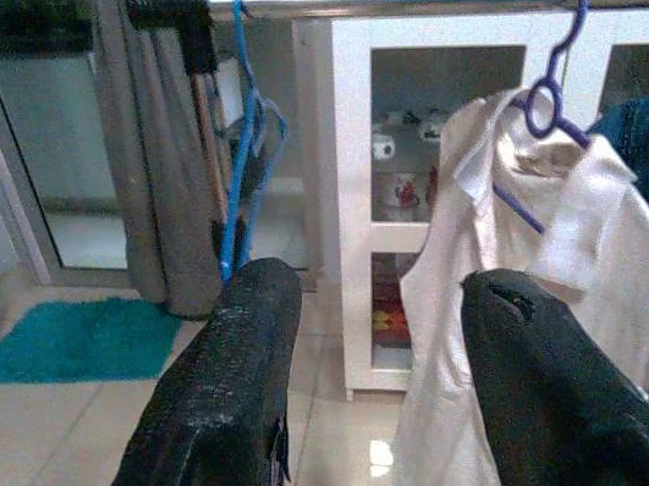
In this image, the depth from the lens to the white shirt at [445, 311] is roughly 0.501 m.
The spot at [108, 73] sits 1.055 m from the camera.
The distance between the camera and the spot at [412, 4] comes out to 0.345 m.
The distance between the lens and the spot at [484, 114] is 0.390 m.
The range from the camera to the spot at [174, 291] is 1.294 m.
